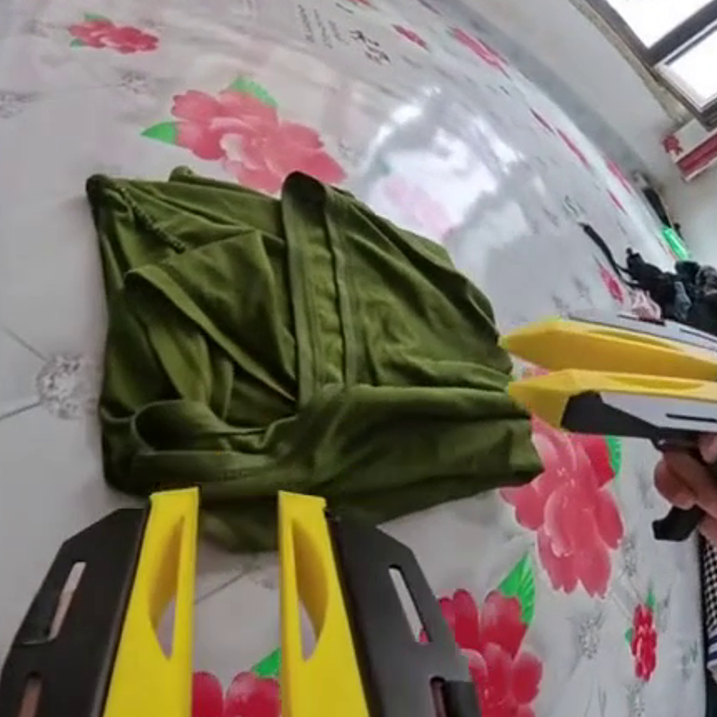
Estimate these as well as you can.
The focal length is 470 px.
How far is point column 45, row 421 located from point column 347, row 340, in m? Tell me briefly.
Just about 0.171 metres.
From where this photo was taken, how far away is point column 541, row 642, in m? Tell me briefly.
0.297 metres.
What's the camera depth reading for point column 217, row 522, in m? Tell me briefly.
Depth: 0.191 metres.
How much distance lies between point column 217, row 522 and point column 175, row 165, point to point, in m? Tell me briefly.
About 0.253 metres.
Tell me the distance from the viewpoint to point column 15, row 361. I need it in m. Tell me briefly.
0.183 metres.
